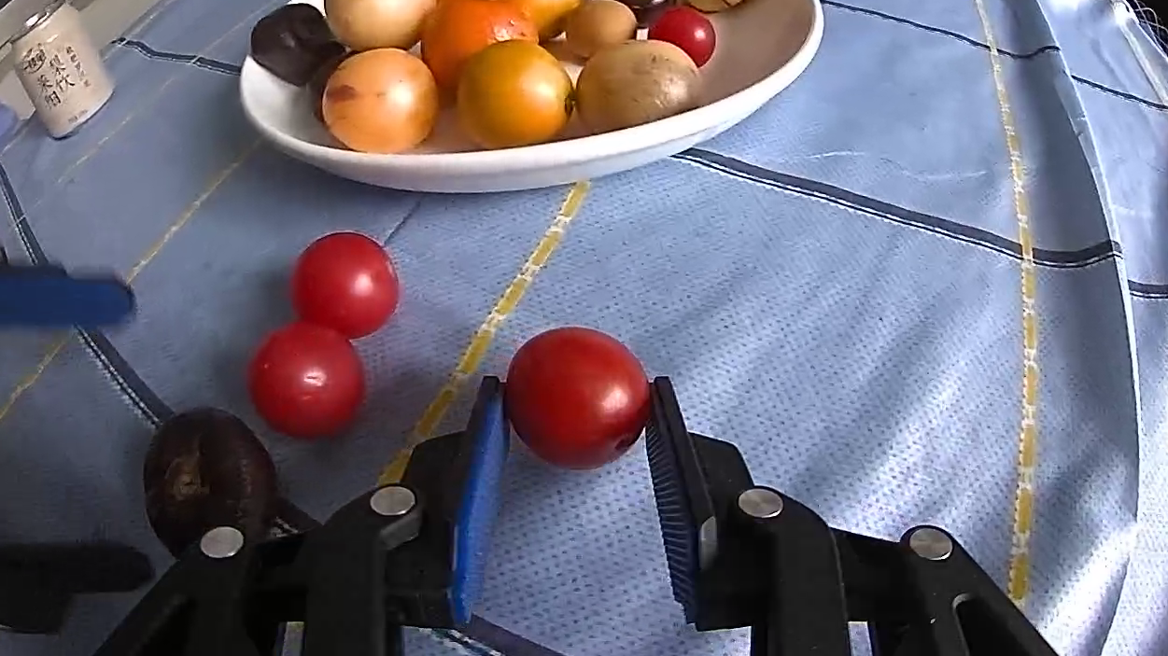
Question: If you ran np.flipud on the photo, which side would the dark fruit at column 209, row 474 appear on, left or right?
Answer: Left.

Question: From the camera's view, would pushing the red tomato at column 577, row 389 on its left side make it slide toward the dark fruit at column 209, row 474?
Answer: No.

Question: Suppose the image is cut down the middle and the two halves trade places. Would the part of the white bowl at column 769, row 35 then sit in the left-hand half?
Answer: Yes.

